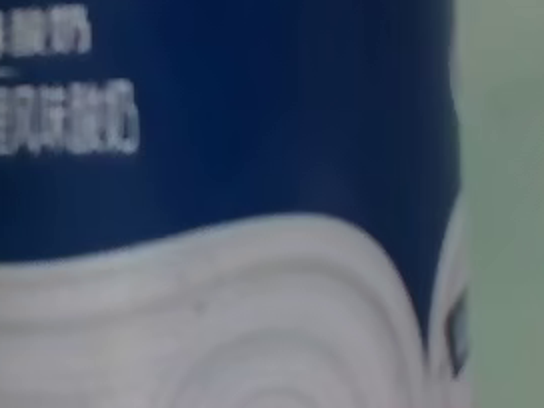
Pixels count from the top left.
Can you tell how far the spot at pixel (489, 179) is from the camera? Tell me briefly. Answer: Close to 19.5 in.
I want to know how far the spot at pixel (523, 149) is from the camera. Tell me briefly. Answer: About 18.9 in from the camera.
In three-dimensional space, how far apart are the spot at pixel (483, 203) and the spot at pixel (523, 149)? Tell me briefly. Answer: Just about 1.2 in.
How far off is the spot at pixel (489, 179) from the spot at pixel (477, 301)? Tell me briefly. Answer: Roughly 2.1 in.
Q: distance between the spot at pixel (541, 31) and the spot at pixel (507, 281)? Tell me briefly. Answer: Close to 4.0 in.
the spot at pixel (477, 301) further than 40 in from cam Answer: No.
